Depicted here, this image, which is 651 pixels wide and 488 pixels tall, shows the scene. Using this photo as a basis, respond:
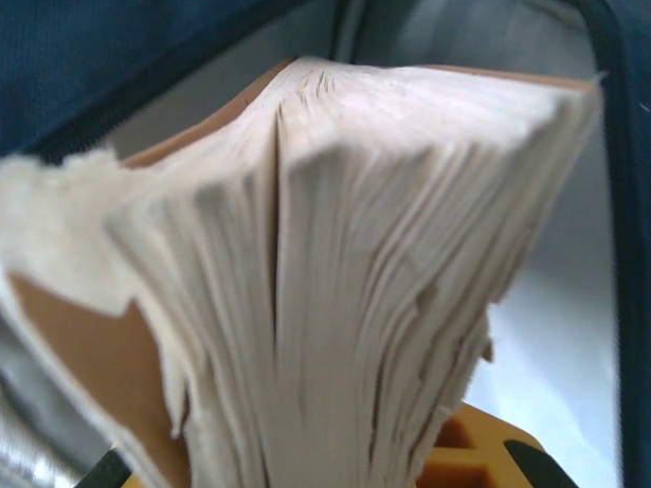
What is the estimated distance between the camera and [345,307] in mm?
53

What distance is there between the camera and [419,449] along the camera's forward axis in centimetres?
5.8

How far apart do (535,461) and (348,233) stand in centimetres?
4.2

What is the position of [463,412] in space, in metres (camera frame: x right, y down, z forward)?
(0.023, 0.028, 0.069)

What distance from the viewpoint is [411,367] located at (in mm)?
57

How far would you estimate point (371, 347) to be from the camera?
2.14 inches

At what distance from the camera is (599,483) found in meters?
0.201

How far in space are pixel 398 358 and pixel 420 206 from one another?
0.067ft

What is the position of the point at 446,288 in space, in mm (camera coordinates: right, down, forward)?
(16, 6, 56)

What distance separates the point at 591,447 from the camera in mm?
203

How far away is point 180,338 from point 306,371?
1.6 cm

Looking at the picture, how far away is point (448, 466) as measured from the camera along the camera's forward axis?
2.26 inches

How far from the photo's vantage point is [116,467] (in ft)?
0.184

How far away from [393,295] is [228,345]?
2.2cm

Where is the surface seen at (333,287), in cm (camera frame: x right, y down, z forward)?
(0.1, 0.5, 5.2)

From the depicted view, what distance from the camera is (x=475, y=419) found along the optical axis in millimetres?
68

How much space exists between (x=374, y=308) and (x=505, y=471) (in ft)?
0.093
